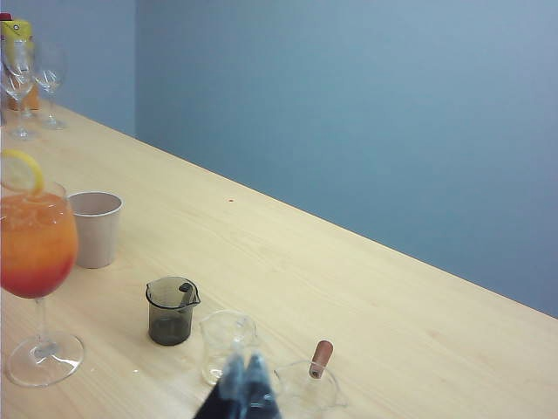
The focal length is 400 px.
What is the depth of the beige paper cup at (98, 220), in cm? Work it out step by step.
Actual size ≈ 11.0 cm
Edge pixels: (94, 191), (104, 265)
Size in the image = √((104 - 94)² + (265 - 191)²) = 75 px
Depth = focal length × actual size / size in the image = 400 × 11.0 / 75 = 58.7 cm
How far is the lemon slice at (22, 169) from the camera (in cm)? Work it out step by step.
Actual size ≈ 3.7 cm
Edge pixels: (22, 151), (22, 191)
Size in the image = 191 - 151 = 40 px
Depth = focal length × actual size / size in the image = 400 × 3.7 / 40 = 37.0 cm
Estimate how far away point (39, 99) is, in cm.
117.7
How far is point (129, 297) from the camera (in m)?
0.537
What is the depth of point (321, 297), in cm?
60.4
